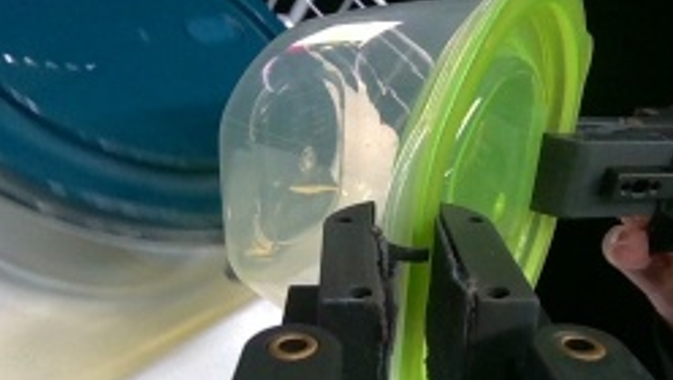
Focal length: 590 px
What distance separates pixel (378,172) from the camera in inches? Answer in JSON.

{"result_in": 5.3}

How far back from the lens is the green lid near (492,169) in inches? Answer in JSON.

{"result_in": 6.8}

